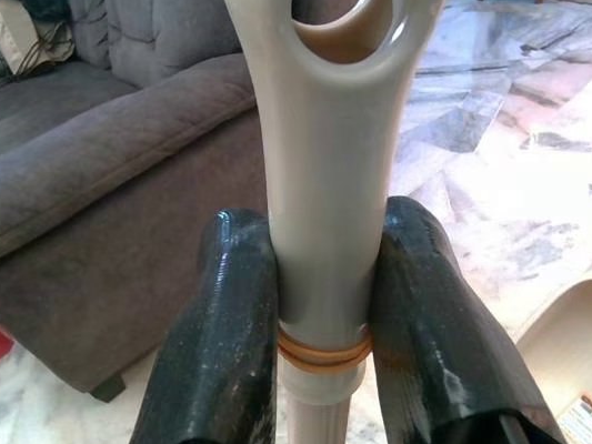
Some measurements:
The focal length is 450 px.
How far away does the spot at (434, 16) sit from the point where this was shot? Estimated at 63mm.
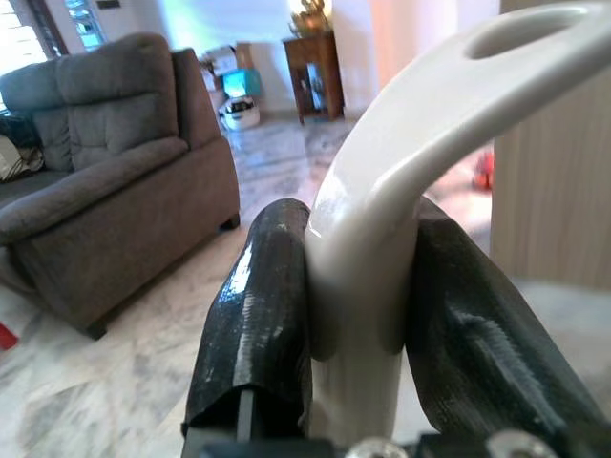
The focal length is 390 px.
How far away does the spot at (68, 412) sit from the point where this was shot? Estimated at 1127mm.
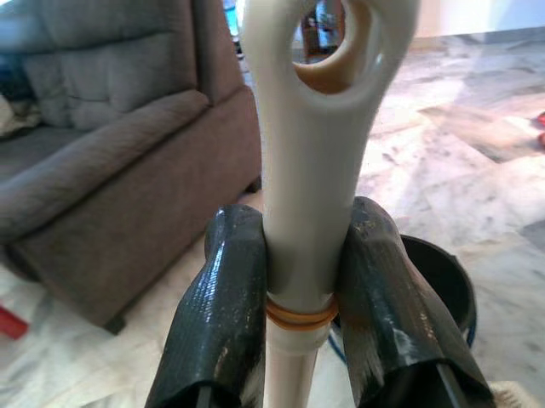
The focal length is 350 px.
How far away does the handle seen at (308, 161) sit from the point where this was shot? Estimated at 65mm.
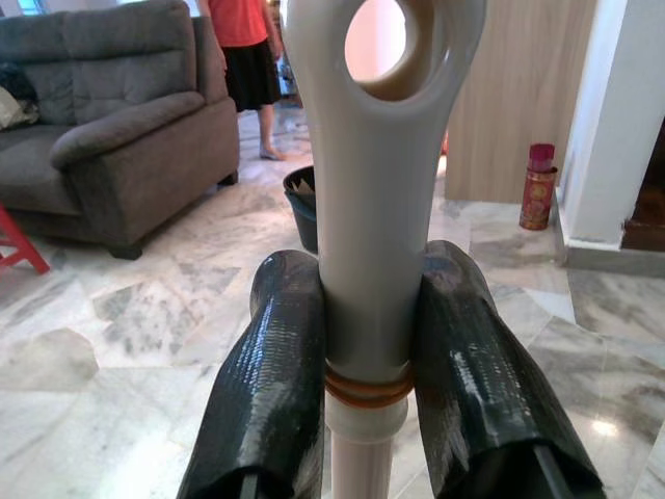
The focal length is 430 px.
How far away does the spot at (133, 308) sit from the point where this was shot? Estimated at 1492mm.
